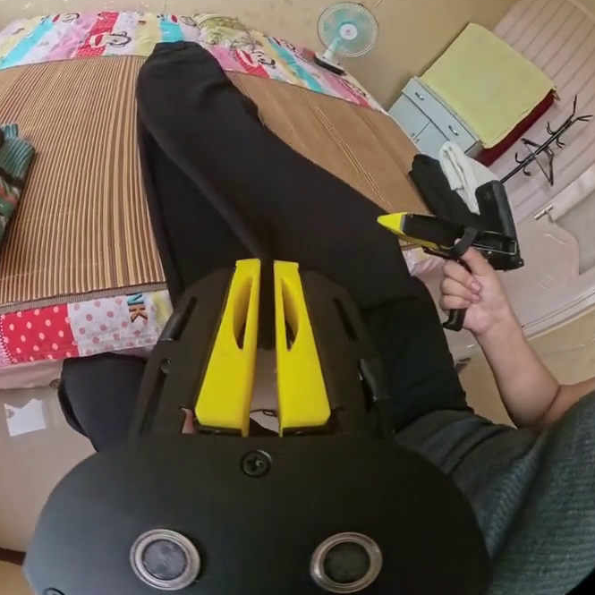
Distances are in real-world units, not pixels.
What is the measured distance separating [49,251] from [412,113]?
2696 millimetres

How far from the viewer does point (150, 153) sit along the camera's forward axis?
374 mm

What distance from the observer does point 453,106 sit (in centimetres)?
159.1

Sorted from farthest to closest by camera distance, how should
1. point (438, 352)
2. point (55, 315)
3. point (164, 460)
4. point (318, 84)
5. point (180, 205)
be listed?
1. point (318, 84)
2. point (438, 352)
3. point (180, 205)
4. point (55, 315)
5. point (164, 460)

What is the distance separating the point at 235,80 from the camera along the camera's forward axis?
0.66 meters

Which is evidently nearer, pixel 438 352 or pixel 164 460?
pixel 164 460

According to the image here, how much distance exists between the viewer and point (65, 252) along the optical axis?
261mm

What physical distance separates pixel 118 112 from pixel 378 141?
0.98 metres

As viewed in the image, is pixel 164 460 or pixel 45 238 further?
pixel 45 238

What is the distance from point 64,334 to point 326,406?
353mm

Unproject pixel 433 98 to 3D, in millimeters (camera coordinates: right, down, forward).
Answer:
(1282, -1692, 1616)

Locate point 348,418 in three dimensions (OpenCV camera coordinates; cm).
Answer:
(1.5, 3.4, 6.7)

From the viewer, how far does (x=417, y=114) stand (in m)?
1.79

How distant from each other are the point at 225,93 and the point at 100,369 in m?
0.70

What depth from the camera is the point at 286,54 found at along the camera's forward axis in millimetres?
1006

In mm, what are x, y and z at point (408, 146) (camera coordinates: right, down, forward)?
(591, -746, 1077)

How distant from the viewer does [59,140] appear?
29.3 cm

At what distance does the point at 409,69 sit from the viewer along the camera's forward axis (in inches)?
62.57

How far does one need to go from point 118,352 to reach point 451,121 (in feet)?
8.43

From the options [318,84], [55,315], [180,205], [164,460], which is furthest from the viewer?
[318,84]

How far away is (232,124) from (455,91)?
2364mm

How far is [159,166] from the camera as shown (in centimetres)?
37.4

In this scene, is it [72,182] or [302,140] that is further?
[302,140]
